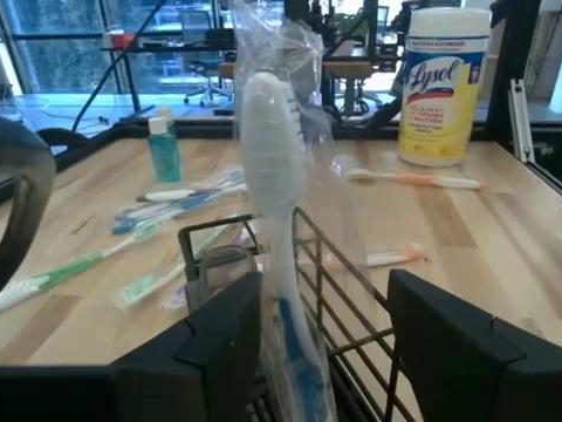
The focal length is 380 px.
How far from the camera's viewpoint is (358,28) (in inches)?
79.18

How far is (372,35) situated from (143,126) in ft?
5.543

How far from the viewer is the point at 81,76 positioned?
5.008 meters

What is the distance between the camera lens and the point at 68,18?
4.756 m

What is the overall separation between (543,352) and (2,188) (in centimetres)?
61.8

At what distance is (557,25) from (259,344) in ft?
17.760

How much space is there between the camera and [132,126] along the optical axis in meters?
0.791

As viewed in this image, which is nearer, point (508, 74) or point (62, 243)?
point (62, 243)

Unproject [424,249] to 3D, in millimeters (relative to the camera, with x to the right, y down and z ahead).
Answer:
(142, 38, 369)

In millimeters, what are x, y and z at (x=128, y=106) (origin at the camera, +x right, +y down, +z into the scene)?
(-1906, -1309, 4808)

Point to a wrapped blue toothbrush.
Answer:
[274,223]

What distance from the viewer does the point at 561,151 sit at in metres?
0.652

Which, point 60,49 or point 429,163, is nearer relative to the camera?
point 429,163

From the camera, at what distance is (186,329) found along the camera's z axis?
7.0 cm

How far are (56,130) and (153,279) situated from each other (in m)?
0.466

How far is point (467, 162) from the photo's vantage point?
57.9cm

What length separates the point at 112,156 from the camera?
66.9 cm

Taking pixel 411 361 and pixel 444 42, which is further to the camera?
pixel 444 42
